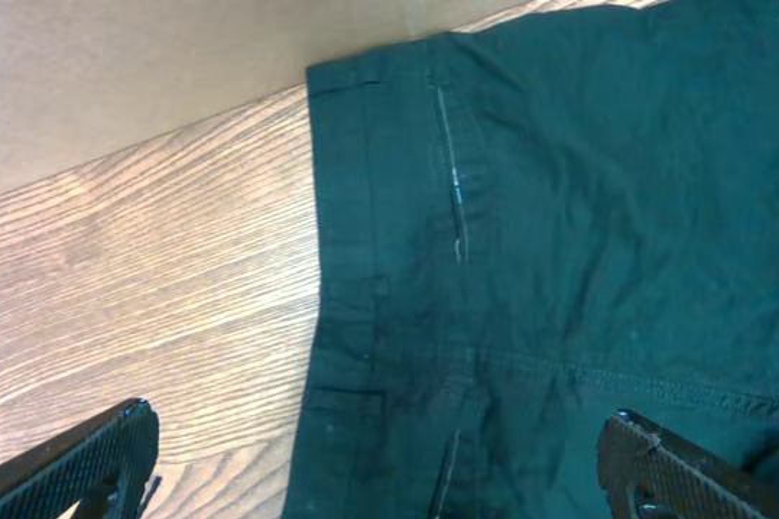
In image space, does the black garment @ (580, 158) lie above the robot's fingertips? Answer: yes
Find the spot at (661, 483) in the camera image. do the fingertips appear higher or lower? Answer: higher
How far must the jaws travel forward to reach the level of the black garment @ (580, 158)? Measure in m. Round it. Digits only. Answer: 0.25
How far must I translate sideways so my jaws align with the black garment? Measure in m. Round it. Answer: right by 0.14
